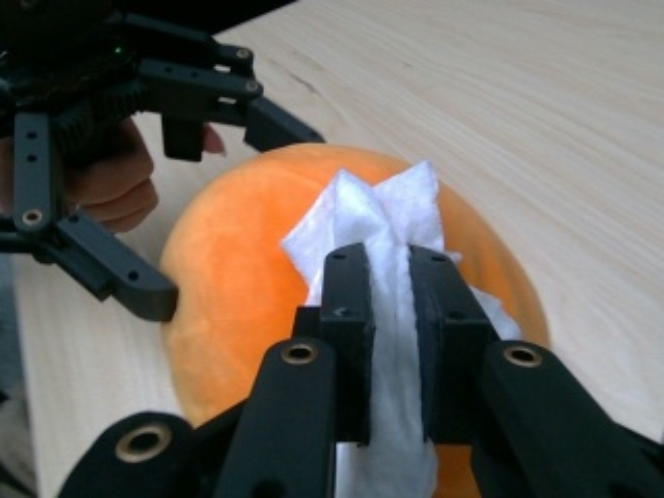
> Tell me how far into the scene the crumpled white paper wipe @ (389, 312) sits, measured from the camera. Answer in centimeters.
I'd say 8.8 cm.
> Check: the spot at (364, 420) nearer than 18 cm to camera? Reply YES or NO.
YES.
> Is the spot at (152, 216) in front of the spot at (638, 272), as seen from the camera? Reply YES or NO.
NO.
> If I'm looking through this camera, how far away is the spot at (646, 164) (centimeters)?
Somewhere near 26.5 cm.
> Check if the spot at (274, 372) is closer to camera than the spot at (135, 75). Reply YES or NO.
YES.
> distance camera the spot at (604, 247)
Answer in centimeters.
The depth is 23.2 cm.
> How much distance lies between the crumpled white paper wipe @ (389, 312) and the spot at (135, 75), point to point (centimeters)?
Approximately 15.5 cm.
